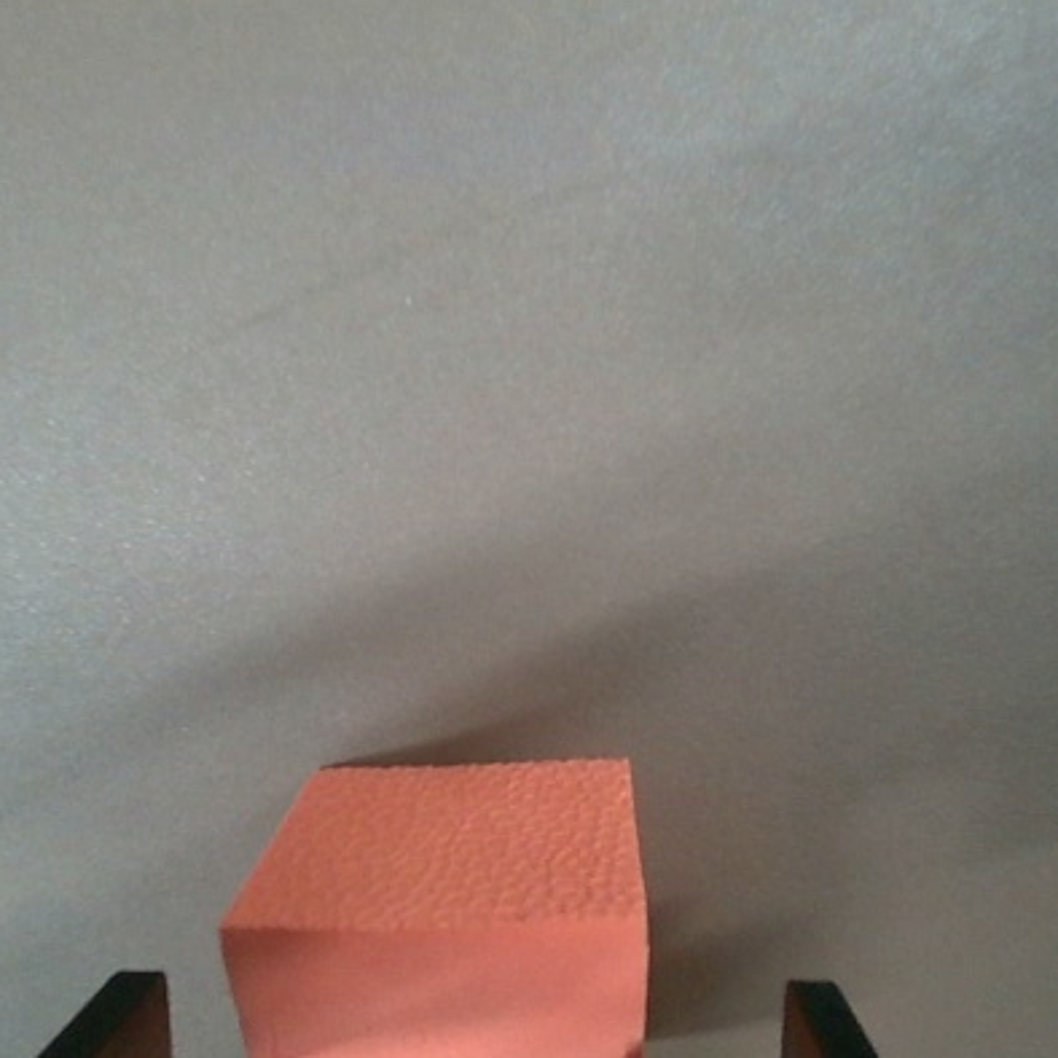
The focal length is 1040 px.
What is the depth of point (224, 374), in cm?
17.6
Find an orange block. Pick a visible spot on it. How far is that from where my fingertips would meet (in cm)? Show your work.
Where the fingertips would meet: at (477, 1038), depth ~ 16.4 cm
Orange block: at (436, 930), depth ~ 13.6 cm
Ahead = object depth - fingertip depth = 13.6 - 16.4 = -2.8 cm
Right of the fingertips ~ -0.4 cm
Down from the fingertips ~ -2.5 cm
Total distance = sqrt(ahead**2 + right**2 + down**2) = sqrt((-2.8)**2 + (-0.4)**2 + (-2.5)**2) = 3.8 cm
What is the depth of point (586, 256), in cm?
16.9
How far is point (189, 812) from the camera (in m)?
0.198
